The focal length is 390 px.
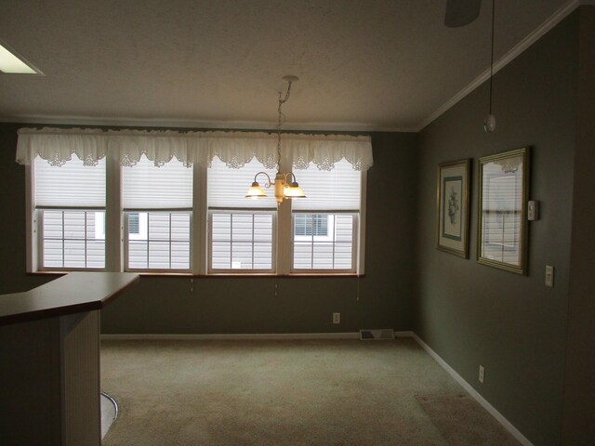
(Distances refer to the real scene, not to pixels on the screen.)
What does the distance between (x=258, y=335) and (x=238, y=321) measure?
0.29m

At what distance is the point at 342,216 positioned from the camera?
444cm

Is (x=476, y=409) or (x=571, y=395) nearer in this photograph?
(x=571, y=395)

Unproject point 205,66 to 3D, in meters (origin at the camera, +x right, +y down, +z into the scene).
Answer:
(-0.64, -1.09, 2.69)

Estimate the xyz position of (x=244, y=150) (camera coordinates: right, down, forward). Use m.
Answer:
(-0.57, -0.78, 4.18)

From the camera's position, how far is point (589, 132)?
2021mm

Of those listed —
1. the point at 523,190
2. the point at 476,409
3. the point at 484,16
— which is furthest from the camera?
the point at 476,409

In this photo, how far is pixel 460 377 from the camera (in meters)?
3.29

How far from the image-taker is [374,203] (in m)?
4.41

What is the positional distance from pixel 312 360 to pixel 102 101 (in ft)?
10.4

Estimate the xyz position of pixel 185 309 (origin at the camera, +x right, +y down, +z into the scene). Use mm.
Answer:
(-1256, 974, 4328)

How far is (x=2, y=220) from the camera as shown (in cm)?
416

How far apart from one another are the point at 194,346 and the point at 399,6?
143 inches

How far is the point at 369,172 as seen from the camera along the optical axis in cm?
439

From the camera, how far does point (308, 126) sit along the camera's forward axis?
14.1 ft

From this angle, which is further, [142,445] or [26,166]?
[26,166]

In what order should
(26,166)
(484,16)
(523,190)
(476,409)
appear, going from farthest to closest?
(26,166) > (476,409) > (523,190) > (484,16)

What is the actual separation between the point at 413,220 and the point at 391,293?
2.87ft

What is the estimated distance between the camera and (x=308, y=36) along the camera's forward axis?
223 centimetres

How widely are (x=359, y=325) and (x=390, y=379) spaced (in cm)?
108

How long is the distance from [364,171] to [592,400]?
2874 millimetres

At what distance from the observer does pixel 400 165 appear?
4426 mm

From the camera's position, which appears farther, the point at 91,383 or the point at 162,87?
the point at 162,87
